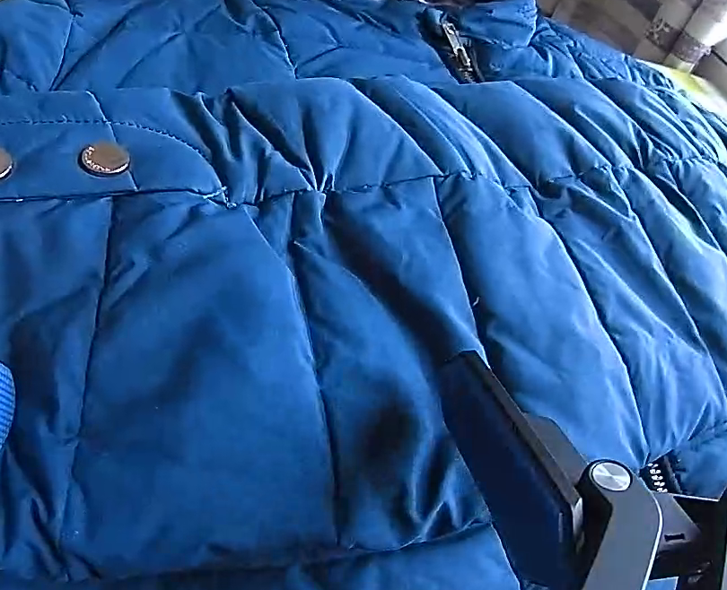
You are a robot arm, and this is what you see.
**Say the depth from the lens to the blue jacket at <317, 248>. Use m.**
Approximately 0.148 meters

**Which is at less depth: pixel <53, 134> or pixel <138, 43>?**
Pixel <53, 134>

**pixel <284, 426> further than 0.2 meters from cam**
No

